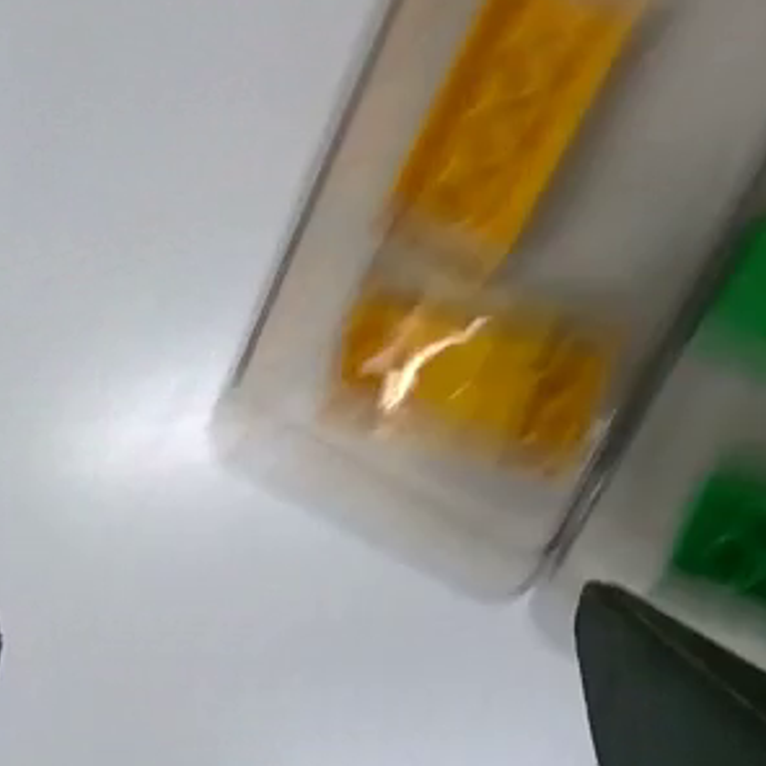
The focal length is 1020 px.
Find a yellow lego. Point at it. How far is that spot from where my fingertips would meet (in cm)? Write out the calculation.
Where the fingertips would meet: at (283, 605), depth ≈ 14.9 cm
Yellow lego: at (549, 34), depth ≈ 21.7 cm
Ahead = object depth − fingertip depth = 21.7 − 14.9 = 6.8 cm
Right of the fingertips ≈ 5.5 cm
Down from the fingertips ≈ -11.4 cm
Straight-line distance = √(ahead² + right² + down²) = √(6.8² + 5.5² + (-11.4)²) = 14.4 cm
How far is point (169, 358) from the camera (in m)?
0.286
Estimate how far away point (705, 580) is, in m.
0.229
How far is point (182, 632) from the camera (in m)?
0.306
